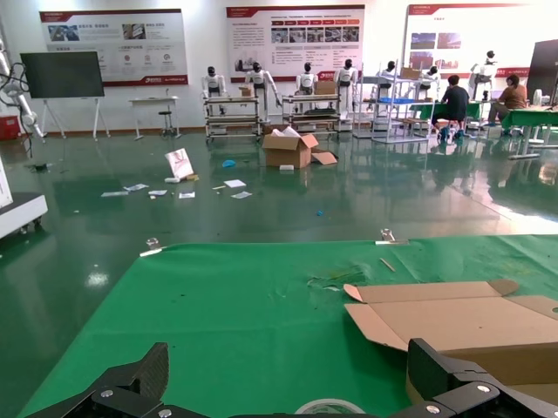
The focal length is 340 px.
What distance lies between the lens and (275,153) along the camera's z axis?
4.221 metres

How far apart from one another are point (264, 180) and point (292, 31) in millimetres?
3235

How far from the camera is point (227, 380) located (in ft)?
1.460

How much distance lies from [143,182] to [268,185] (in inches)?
54.53

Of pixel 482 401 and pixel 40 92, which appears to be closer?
pixel 482 401

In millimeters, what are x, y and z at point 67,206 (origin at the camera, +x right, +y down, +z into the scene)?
(-1883, -5, 3056)

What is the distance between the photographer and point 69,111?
227.64 inches

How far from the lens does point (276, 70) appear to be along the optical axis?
5856 millimetres

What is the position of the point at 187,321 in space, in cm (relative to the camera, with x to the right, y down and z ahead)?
(-14.6, 18.7, 55.7)

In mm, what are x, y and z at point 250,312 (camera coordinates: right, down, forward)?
(-44, 177, 578)

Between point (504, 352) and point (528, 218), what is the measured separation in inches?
115.08

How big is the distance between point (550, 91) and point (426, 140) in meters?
1.778

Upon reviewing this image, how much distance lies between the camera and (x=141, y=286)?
2.158ft

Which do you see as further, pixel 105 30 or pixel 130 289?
pixel 105 30

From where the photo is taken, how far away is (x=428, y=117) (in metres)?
5.206

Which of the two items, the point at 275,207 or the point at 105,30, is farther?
the point at 105,30

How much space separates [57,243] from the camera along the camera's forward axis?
238.7 cm

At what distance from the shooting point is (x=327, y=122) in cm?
567.3

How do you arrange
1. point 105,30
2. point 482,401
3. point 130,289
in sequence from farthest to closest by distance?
point 105,30 > point 130,289 > point 482,401

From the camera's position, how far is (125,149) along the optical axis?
520.8cm

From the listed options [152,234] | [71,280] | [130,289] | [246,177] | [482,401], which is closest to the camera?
[482,401]

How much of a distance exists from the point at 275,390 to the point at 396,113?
561.9 centimetres

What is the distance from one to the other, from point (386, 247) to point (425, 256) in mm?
87
